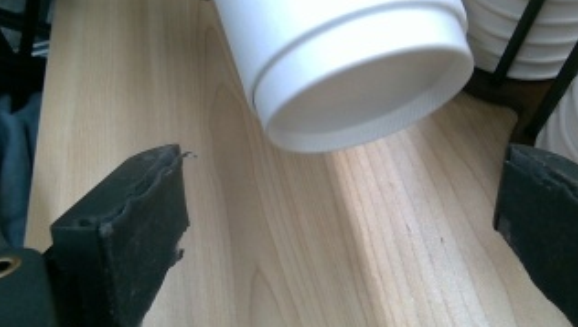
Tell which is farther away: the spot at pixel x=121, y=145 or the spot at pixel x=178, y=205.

The spot at pixel x=121, y=145

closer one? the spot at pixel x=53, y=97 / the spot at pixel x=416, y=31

The spot at pixel x=416, y=31

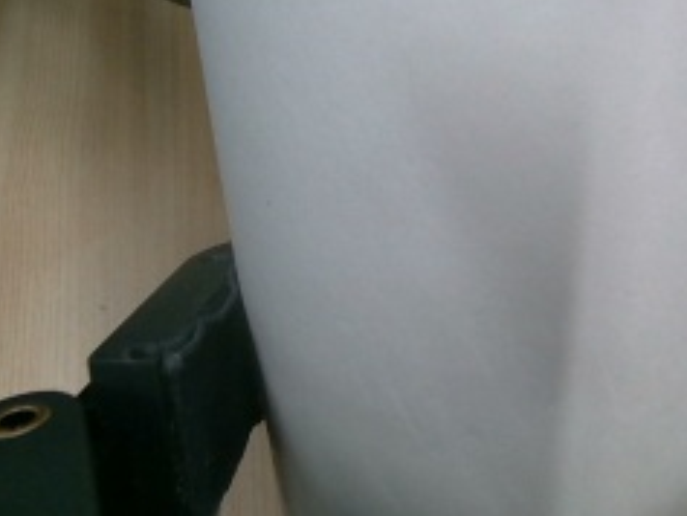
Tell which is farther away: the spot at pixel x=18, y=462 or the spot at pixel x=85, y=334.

The spot at pixel x=85, y=334

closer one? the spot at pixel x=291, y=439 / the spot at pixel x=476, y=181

The spot at pixel x=476, y=181

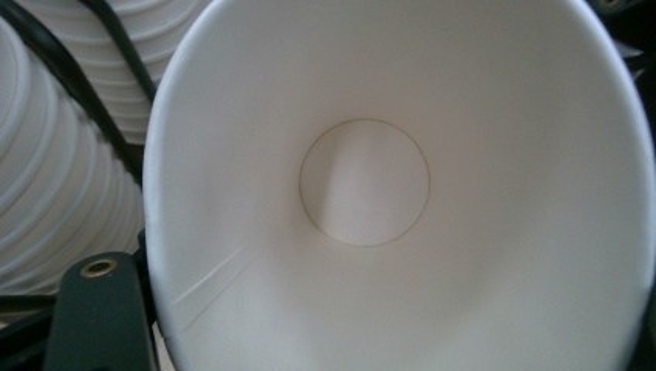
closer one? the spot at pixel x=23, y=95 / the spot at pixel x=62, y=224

The spot at pixel x=23, y=95

